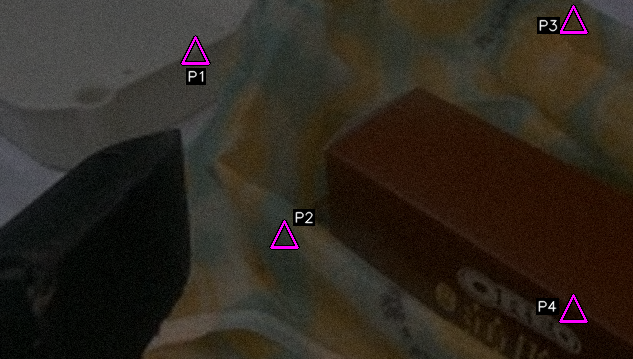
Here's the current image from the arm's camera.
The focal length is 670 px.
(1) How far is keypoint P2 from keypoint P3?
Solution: approx 16.5 cm
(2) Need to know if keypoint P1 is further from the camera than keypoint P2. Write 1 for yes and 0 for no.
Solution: 1
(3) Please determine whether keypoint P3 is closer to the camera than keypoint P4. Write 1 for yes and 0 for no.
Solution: 0
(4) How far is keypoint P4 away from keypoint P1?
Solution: Around 20.0 cm.
